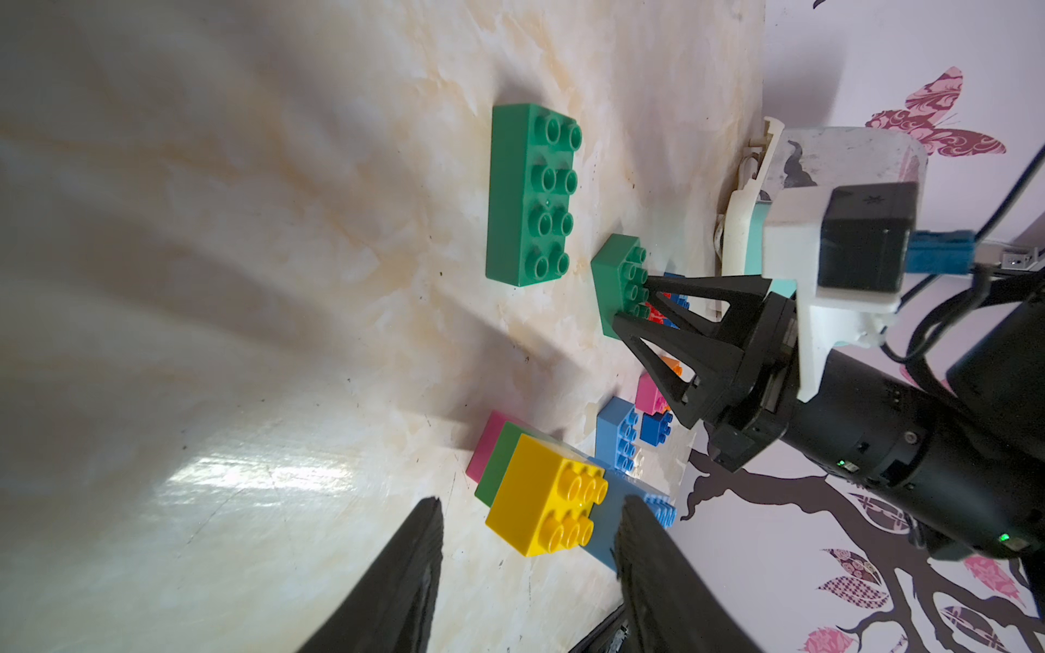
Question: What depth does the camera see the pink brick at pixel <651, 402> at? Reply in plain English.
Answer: Roughly 348 mm from the viewpoint.

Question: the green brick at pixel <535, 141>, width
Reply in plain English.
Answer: Roughly 33 mm.

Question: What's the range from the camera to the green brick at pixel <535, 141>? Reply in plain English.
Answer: 133 mm or so.

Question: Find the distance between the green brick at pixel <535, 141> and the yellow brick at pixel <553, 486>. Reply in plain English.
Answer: About 113 mm.

